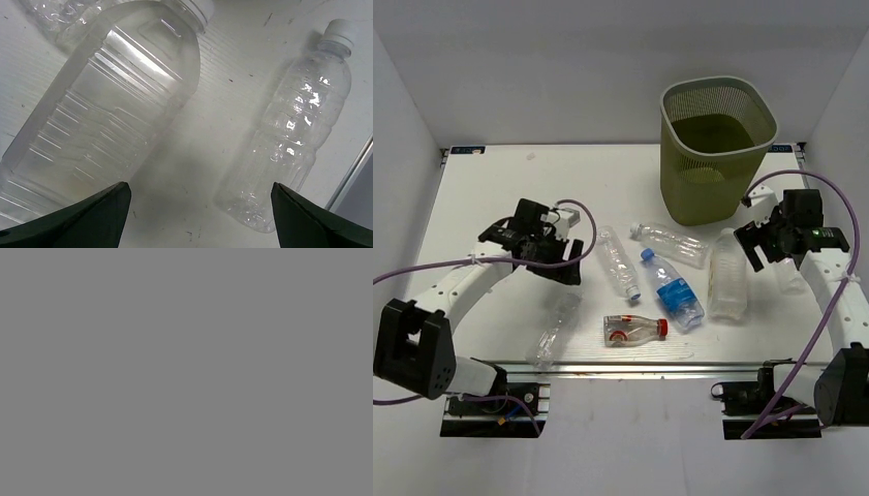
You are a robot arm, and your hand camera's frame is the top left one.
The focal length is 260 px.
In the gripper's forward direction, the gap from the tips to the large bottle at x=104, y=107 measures 5.4 cm.
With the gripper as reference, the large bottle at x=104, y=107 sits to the left.
